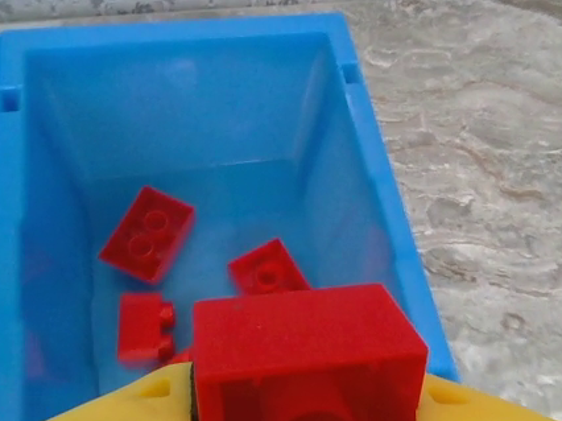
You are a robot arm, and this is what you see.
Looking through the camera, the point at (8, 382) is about 0.161 m away.
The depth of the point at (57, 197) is 0.236 m.
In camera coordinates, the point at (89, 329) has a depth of 0.265 m.
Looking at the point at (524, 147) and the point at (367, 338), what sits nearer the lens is the point at (367, 338).
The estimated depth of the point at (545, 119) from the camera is 0.378 m.
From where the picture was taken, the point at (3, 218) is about 0.182 m away.
